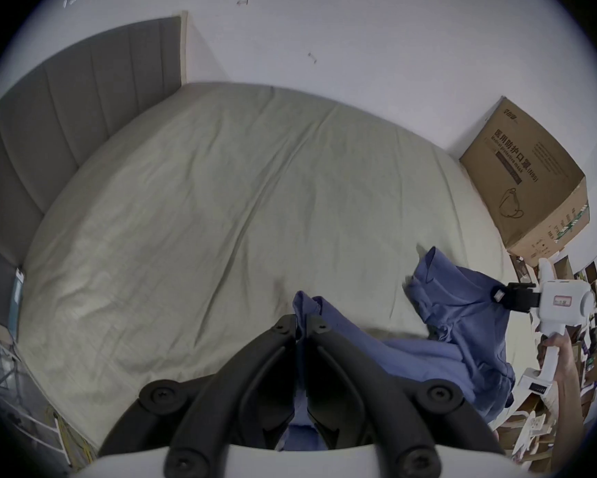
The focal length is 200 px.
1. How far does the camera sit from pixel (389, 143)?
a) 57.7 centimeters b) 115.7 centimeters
a
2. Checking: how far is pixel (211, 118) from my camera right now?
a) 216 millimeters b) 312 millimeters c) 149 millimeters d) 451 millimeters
d
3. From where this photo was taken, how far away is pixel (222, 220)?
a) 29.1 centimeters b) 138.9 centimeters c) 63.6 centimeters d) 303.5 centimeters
a
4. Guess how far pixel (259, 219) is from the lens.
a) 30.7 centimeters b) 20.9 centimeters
a
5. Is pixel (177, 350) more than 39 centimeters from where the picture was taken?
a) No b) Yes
a
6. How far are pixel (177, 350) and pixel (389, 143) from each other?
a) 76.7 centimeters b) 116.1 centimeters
a
